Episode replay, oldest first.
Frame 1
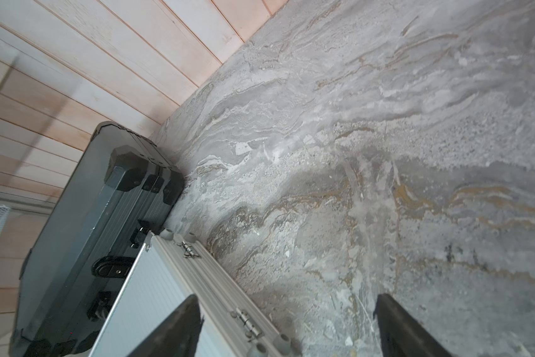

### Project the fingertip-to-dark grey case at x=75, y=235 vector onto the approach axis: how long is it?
16.8 cm

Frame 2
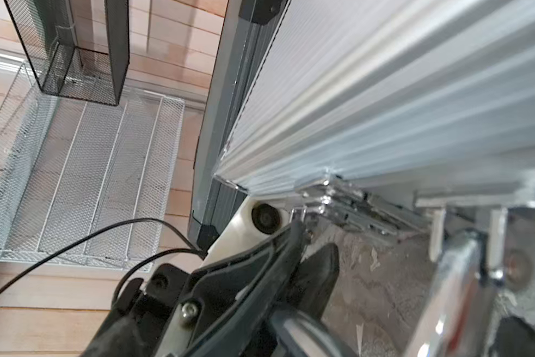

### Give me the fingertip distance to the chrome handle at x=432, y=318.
3.8 cm

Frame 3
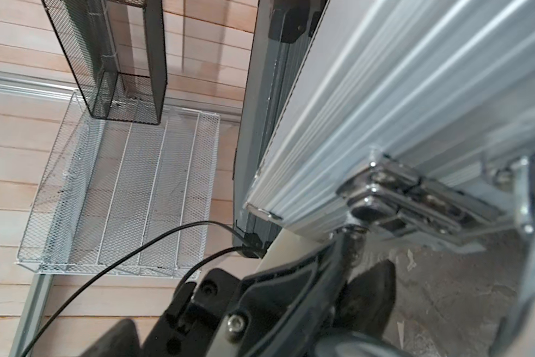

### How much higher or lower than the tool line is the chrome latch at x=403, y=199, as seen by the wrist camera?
3.4 cm up

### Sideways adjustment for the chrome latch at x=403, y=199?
1.9 cm right

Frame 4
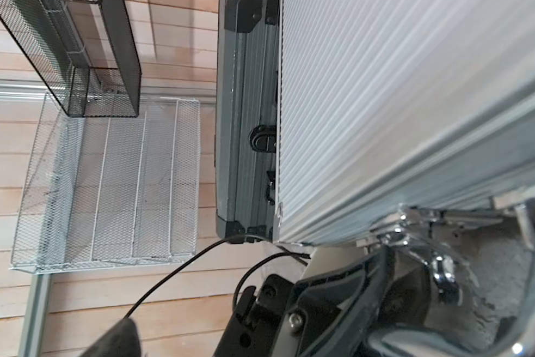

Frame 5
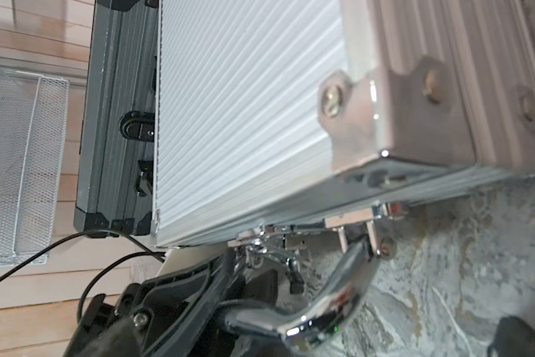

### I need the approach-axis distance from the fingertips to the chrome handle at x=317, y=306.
1.7 cm

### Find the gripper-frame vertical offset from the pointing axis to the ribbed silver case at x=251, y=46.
5.8 cm up

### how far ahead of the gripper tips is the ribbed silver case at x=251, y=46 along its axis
5.6 cm

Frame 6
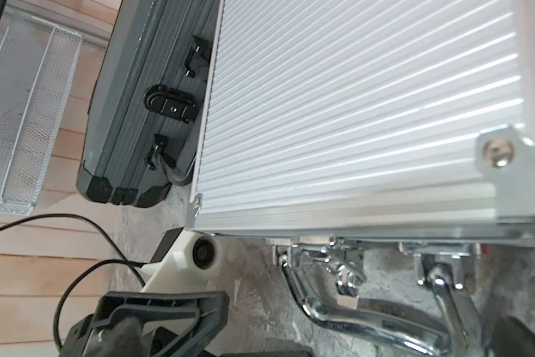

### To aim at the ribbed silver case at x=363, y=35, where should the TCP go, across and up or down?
1.4 cm right, then 5.8 cm up

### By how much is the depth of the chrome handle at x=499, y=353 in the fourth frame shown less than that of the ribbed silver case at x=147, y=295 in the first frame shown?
14.6 cm

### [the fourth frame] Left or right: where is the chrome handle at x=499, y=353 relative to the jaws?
right

